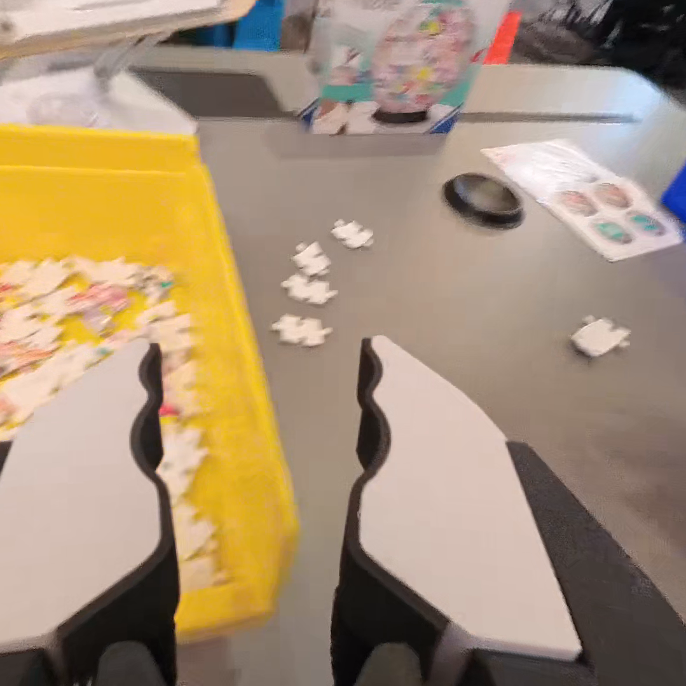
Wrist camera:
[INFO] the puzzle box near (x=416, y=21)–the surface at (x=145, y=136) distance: 352 millimeters
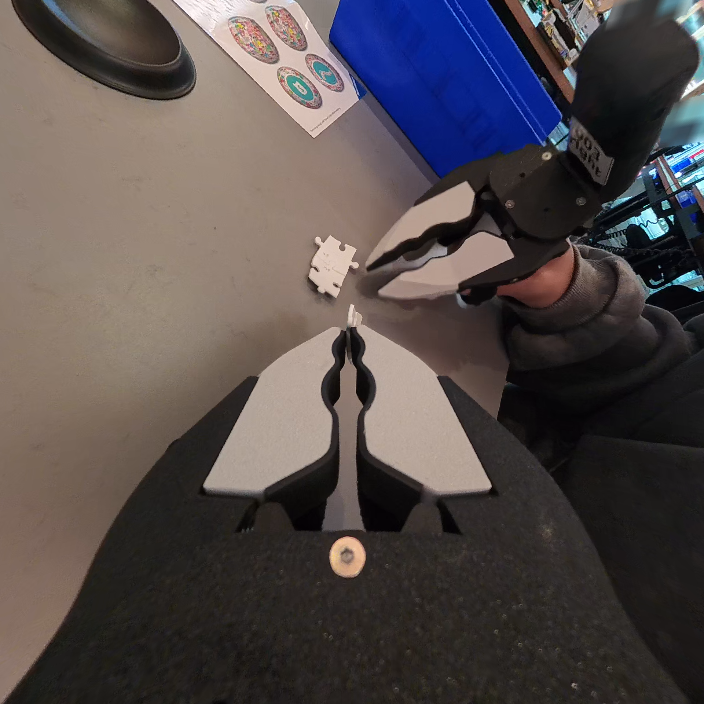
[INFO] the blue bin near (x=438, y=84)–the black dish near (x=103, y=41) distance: 294 millimeters
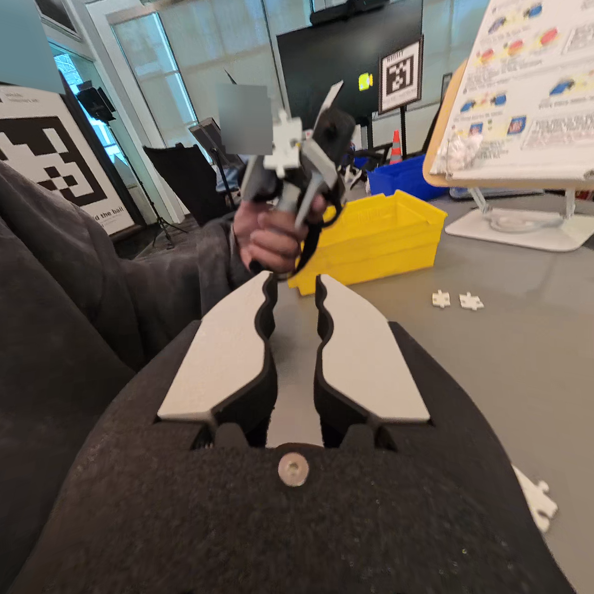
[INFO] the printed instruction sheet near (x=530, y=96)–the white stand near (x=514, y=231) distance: 228 millimeters
